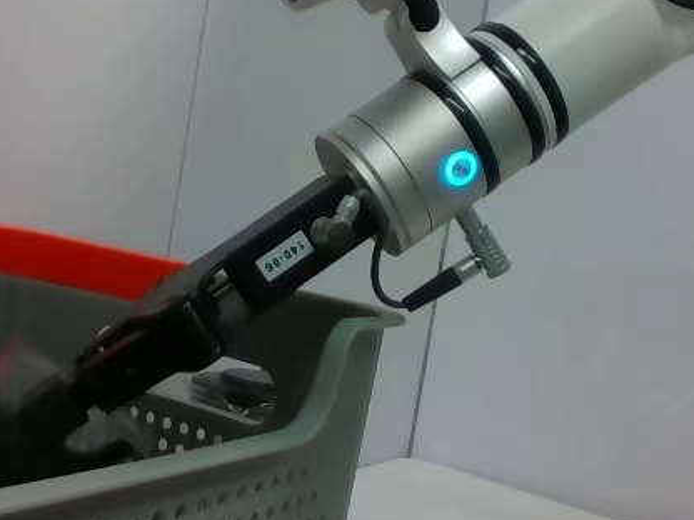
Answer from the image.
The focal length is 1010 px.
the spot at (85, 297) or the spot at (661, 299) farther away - The spot at (661, 299).
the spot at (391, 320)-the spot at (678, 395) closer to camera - The spot at (391, 320).
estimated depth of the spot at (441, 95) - 41.6 cm.
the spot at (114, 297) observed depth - 48.6 cm.
